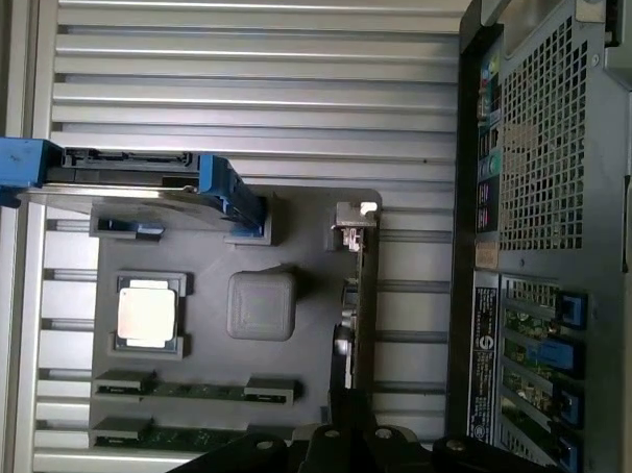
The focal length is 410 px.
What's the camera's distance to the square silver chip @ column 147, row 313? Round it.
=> 30 cm.
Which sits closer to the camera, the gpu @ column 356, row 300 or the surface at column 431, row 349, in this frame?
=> The gpu @ column 356, row 300.
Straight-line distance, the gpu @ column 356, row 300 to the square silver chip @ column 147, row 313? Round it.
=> 16 cm.
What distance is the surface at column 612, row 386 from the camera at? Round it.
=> 15 cm.
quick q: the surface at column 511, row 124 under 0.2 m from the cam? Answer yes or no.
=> No.
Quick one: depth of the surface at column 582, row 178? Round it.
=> 18 cm.
